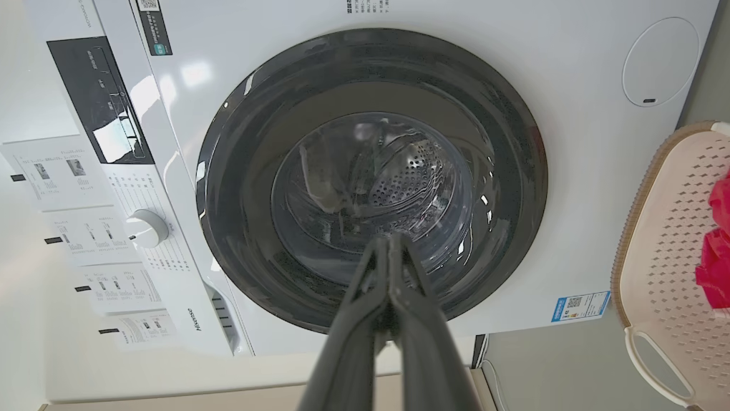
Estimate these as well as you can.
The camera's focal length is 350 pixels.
Operator: Check whether point [347, 106] lies at a greater depth than point [282, 308]. Reply YES or NO.
Robot: NO
Operator: Ranking point [540, 166] and point [343, 28] by distance from the camera, which comes out farther?
Robot: The farther one is point [540, 166].
Operator: Is point [165, 175] or point [550, 114] the nearer one?
Robot: Looks like point [550, 114].
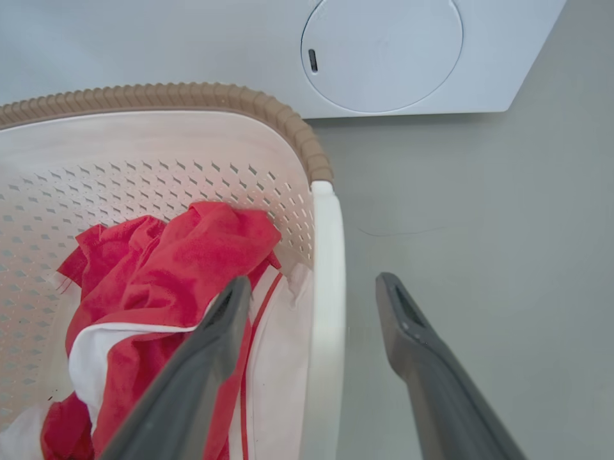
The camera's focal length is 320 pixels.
Operator: Check whether point [43, 234] lies at a greater depth than the white washer near [487, 71]. Reply YES or NO.
Robot: YES
Operator: Ranking point [201, 256] and point [590, 49] by distance from the camera, which comes out farther?
Robot: The farther one is point [590, 49].
Operator: Is point [453, 398] or point [410, 317] the nearer one?
Robot: Looks like point [453, 398].
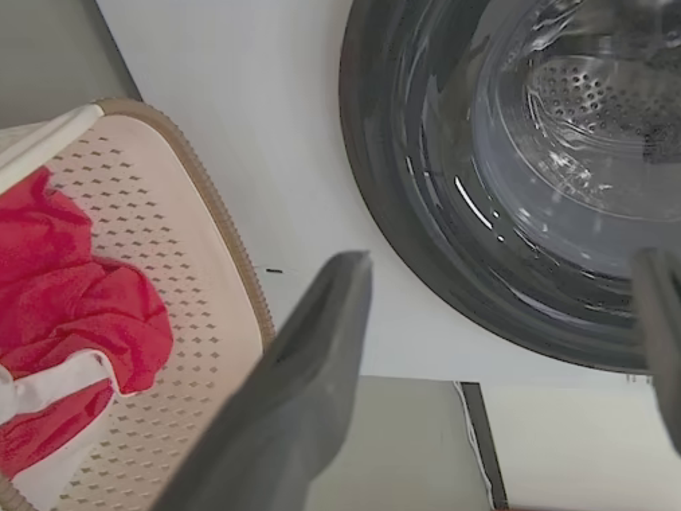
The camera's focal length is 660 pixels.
Operator: Check whether point [594, 428] lies at a greater depth than point [40, 280]. Reply YES or NO.
Robot: YES
Operator: Ranking point [513, 480] and point [652, 229] by distance from the camera, which comes out farther?
Robot: The farther one is point [513, 480].
Operator: Is point [31, 163] or point [450, 151] the nearer one?
Robot: Looks like point [31, 163].
